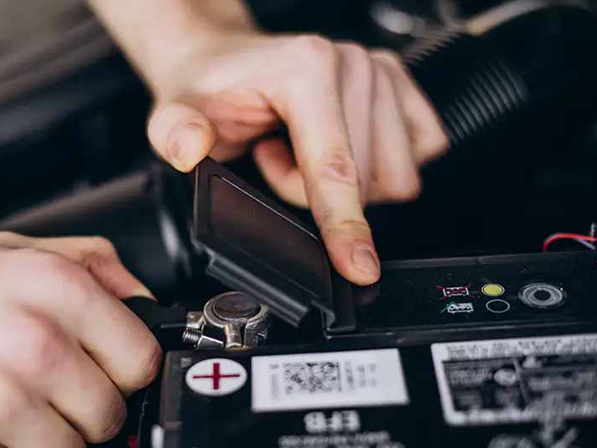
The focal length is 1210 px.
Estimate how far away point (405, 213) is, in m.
0.63
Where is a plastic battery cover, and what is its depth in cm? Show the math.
Location: (265, 251)
Edges: (196, 185), (352, 329)
Span in the image = √((352 − 196)² + (329 − 185)²) = 212 px
True span ≈ 8.2 cm
Depth = focal length × true span / span in the image = 1210 × 8.2 / 212 = 46.8 cm
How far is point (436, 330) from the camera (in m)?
0.47
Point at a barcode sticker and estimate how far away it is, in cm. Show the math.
Location: (327, 379)
Edges: (251, 383), (403, 378)
Span in the image = √((403 − 251)² + (383 − 378)²) = 152 px
True span ≈ 5.7 cm
Depth = focal length × true span / span in the image = 1210 × 5.7 / 152 = 45.4 cm
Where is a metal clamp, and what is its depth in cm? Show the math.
Location: (227, 323)
Edges: (183, 331), (269, 316)
Span in the image = √((269 − 183)² + (331 − 316)²) = 87 px
True span ≈ 3.5 cm
Depth = focal length × true span / span in the image = 1210 × 3.5 / 87 = 48.7 cm
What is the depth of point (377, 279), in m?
0.49
